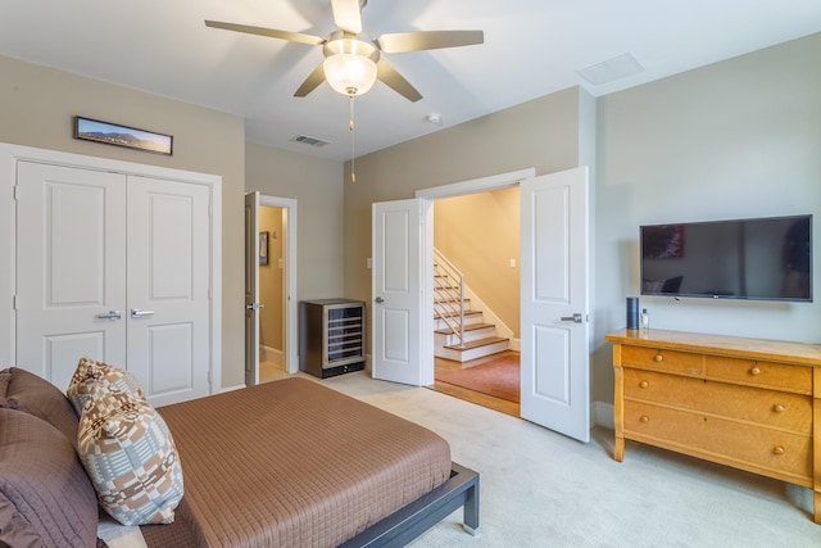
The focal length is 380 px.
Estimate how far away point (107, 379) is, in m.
1.56
